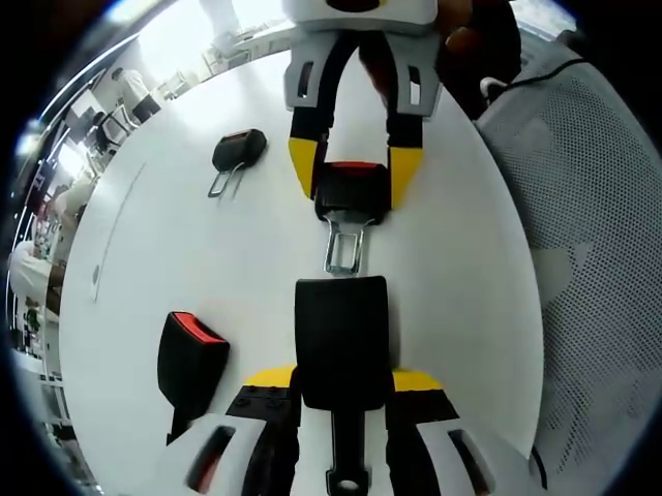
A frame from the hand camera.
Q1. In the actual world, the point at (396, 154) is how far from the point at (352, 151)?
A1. The estimated distance from the point at (352, 151) to the point at (396, 154) is 3.3 inches.

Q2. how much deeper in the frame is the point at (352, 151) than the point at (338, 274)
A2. The distance from the camera to the point at (352, 151) exceeds that to the point at (338, 274) by 1.7 inches.

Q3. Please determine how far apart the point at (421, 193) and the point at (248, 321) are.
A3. Measured point to point, the point at (421, 193) and the point at (248, 321) are 6.9 inches apart.

